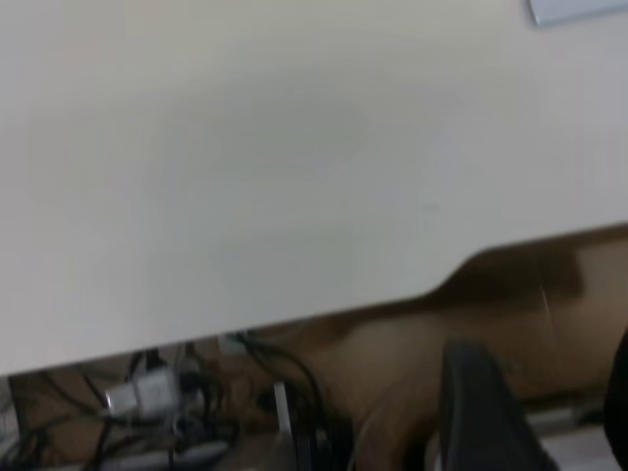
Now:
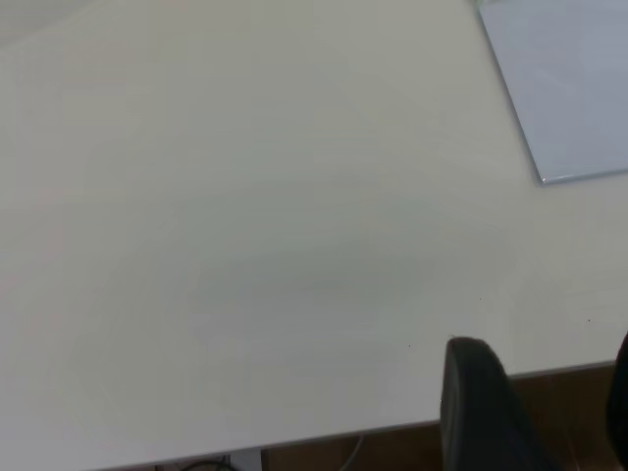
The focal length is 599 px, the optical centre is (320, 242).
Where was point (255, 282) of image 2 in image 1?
[217, 158]
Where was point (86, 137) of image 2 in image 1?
out of view
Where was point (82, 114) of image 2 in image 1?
out of view
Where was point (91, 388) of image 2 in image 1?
[51, 279]
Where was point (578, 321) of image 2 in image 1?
[565, 186]
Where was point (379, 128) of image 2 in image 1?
out of view
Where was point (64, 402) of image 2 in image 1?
[24, 296]
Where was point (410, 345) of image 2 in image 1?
[388, 221]
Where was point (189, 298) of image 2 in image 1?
[146, 179]
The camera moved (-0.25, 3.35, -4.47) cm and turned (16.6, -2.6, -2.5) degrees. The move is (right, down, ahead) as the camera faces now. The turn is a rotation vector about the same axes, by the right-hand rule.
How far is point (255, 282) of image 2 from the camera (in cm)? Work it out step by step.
Same point in image 1: (217, 158)
Lens distortion: small
With the camera's turn undone = (217, 158) rotated by (-16.6, 2.6, 2.5) degrees = (245, 329)
Parallax in y = 329 − 282 = 47 px
Pixels from centre = 329 − 242 = 87 px
Depth = (focal length × move down − pixels from centre × move ahead) / parallax = (599 × 3.35 − 87 × (-4.47)) / 47 = (2006.65 − (-388.89)) / 47 = 2395.54 / 47 = 51.0 cm
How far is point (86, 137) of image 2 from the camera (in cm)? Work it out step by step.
Same point in image 1: out of view, so can't triangulate
Estimated depth ≈ 58.1 cm
